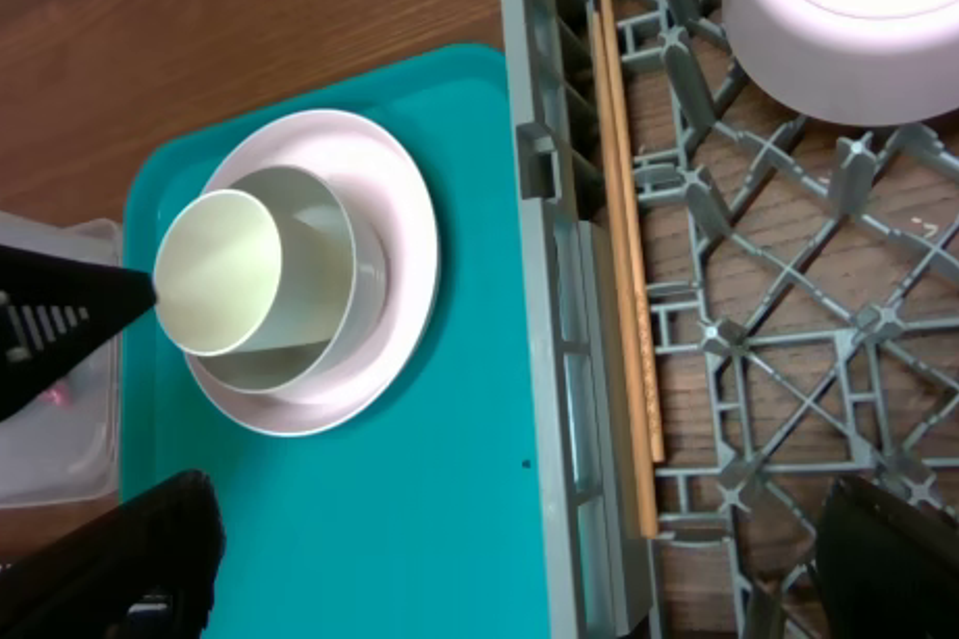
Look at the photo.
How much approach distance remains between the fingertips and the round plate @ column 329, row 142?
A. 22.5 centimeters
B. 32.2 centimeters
B
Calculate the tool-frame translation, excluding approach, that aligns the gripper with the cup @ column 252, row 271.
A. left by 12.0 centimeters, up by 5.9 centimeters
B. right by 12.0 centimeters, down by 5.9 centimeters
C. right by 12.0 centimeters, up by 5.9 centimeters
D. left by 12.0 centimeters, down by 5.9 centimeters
D
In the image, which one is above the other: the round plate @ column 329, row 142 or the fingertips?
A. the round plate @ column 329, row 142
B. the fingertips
A
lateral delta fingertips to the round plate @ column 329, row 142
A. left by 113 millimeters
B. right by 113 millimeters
A
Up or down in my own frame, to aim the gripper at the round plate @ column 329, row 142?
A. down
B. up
A
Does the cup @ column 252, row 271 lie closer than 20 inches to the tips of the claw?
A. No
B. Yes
B
